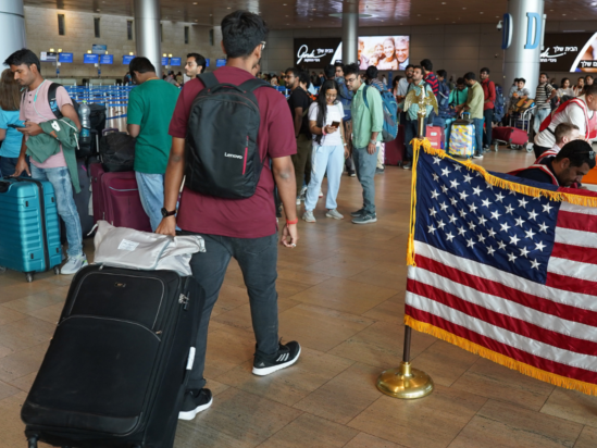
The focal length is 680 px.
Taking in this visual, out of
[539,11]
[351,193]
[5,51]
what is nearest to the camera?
[5,51]

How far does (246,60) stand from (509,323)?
1752 millimetres

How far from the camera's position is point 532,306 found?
3.09m

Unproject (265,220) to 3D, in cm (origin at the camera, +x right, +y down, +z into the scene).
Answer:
(-16, -2, 331)

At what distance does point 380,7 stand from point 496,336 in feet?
97.8

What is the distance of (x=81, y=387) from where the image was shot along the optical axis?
2.60m

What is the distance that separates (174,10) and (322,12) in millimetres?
7342

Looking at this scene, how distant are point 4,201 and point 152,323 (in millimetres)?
3483

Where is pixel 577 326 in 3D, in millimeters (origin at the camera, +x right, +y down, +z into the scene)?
(1247, 458, 2936)

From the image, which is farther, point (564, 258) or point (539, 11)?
point (539, 11)

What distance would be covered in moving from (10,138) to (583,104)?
4.89 m

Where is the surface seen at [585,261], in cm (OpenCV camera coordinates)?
(126, 16, 290)

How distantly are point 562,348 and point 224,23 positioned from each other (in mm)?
2134

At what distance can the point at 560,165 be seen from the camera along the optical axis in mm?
3925

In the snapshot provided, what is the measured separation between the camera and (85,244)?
6913mm

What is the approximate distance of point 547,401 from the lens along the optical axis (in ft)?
11.3

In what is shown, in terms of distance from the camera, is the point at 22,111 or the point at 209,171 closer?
the point at 209,171

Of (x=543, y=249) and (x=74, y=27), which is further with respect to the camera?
(x=74, y=27)

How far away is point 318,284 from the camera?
18.2 feet

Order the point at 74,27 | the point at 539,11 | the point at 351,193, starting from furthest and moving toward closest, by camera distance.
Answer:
1. the point at 74,27
2. the point at 539,11
3. the point at 351,193

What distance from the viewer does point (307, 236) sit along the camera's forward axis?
7222 millimetres

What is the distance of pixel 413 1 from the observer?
28948 mm

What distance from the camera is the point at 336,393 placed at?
3569mm
